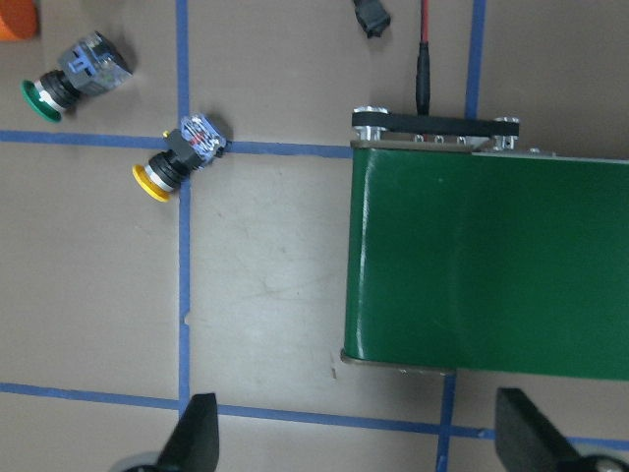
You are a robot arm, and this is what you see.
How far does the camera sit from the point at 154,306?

41.4 cm or so.

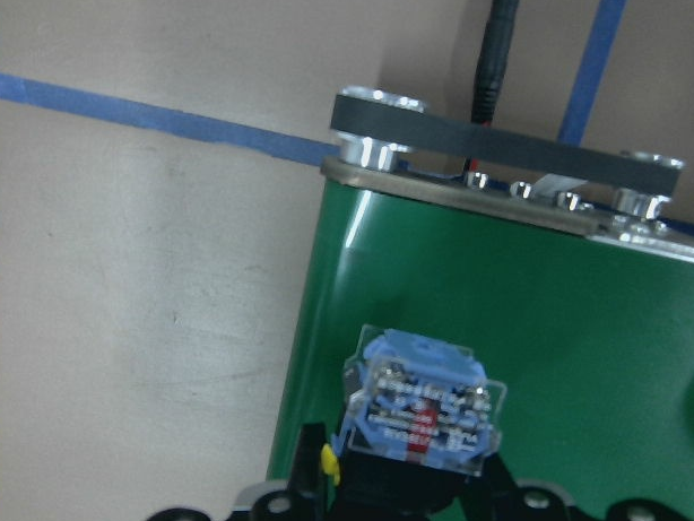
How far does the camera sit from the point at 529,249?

15.6 cm or so.

